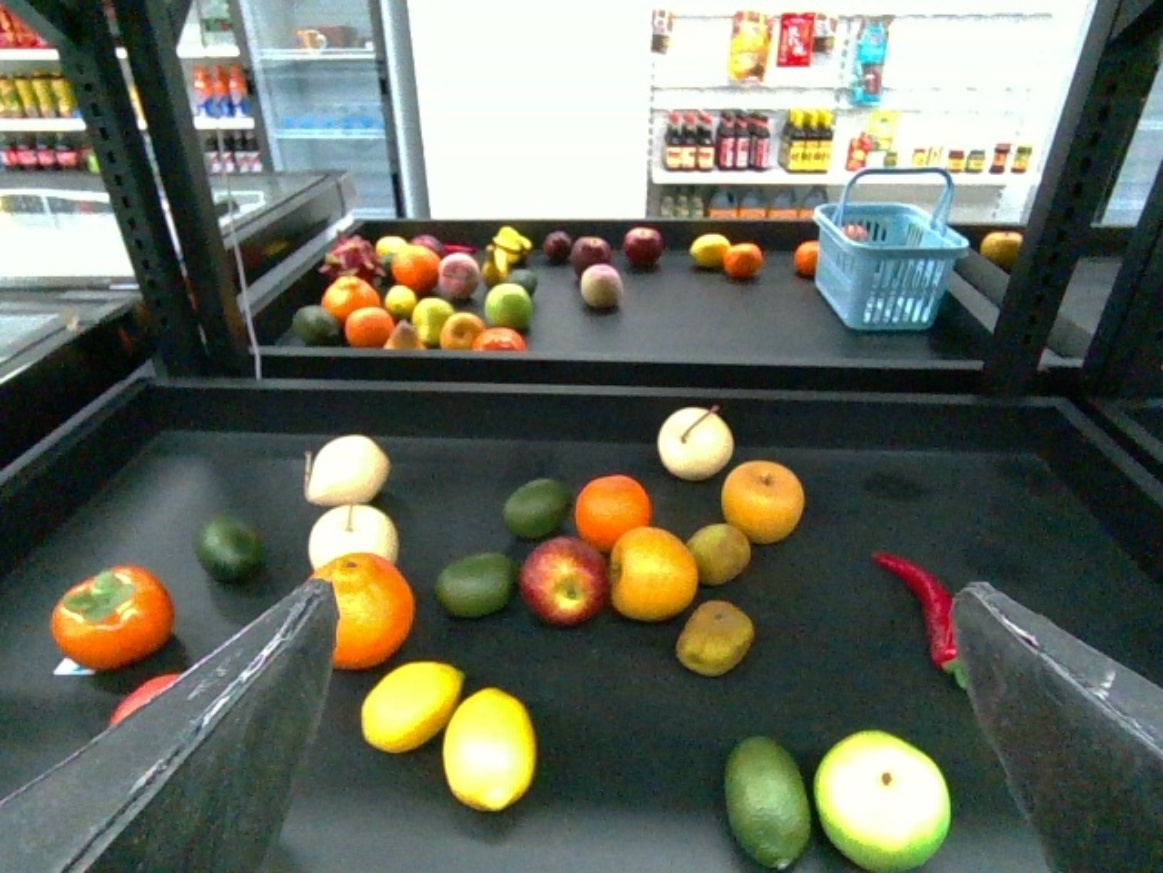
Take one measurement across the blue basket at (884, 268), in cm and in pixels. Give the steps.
Real span ≈ 28.2 cm
Edge pixels: (818, 250), (965, 250)
Apparent span = 965 − 818 = 147 px
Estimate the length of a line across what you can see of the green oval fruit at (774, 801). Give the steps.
Real span ≈ 5.6 cm
Edge pixels: (725, 808), (808, 797)
Apparent span = √((808 − 725)² + (808 − 797)²) = 84 px
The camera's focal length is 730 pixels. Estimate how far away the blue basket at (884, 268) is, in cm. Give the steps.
Depth = focal length × real span / apparent span = 730 × 28.2 / 147 = 140.0 cm
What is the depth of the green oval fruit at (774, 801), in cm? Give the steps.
Depth = focal length × real span / apparent span = 730 × 5.6 / 84 = 48.7 cm
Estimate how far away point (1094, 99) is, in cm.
78.0
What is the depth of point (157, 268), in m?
0.893
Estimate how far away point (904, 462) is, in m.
0.906
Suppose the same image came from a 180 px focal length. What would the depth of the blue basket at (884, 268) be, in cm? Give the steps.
Depth = focal length × real span / apparent span = 180 × 28.2 / 147 = 34.5 cm
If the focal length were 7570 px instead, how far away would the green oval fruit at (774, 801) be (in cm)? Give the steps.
Depth = focal length × real span / apparent span = 7570 × 5.6 / 84 = 504.7 cm
